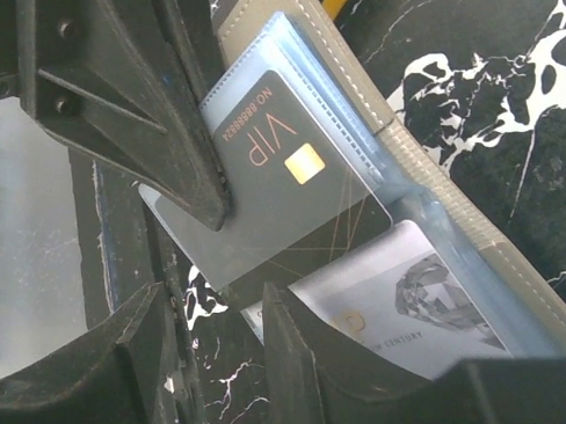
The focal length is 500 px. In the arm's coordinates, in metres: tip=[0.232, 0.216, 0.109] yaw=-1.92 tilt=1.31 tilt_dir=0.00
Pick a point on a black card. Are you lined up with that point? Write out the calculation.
Black card: pixel (309, 214)
Going straight down, the gripper lands at: (402, 310)
Error right in the image ≈ 0.023 m (measured parallel to the ground, though from here the point appears left of the landing spot)
Error up in the image ≈ 0.022 m
Image right, in the arm's axes = (cos(yaw), sin(yaw)) = (cos(-1.92), sin(-1.92)) = (-0.342, -0.940)
Image up, in the arm's axes = (-sin(yaw), cos(yaw)) = (0.940, -0.342)
Move = error right * image right + error up * image up = 0.023 * (-0.342, -0.940) + 0.022 * (0.940, -0.342) = (0.013, -0.029) m
Target = tip + move = (0.232, 0.216) + (0.013, -0.029) = (0.245, 0.187) m
Length of the move = sqrt(0.013^2 + (-0.029)^2) = 0.032 m
Lined up (within 0.02 m)? 0.032 >= 0.02, so no
